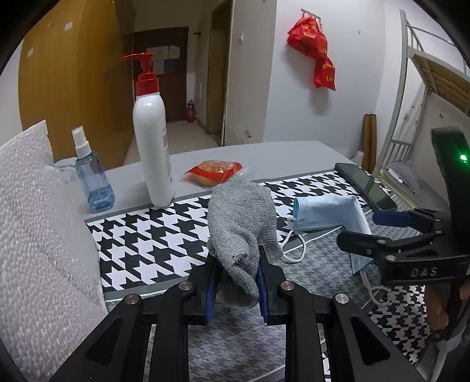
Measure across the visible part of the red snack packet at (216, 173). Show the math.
Physical span ≈ 8.0 cm
Edges: (186, 173), (236, 173)
Apparent span = 236 − 186 = 50 px
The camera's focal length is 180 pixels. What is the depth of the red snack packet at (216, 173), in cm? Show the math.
Distance from the camera = focal length × physical span / apparent span = 180 × 8.0 / 50 = 28.8 cm
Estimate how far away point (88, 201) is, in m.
0.20
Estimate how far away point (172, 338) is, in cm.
4.5
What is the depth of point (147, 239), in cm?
18.9
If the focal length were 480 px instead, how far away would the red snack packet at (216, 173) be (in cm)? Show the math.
Distance from the camera = focal length × physical span / apparent span = 480 × 8.0 / 50 = 76.8 cm
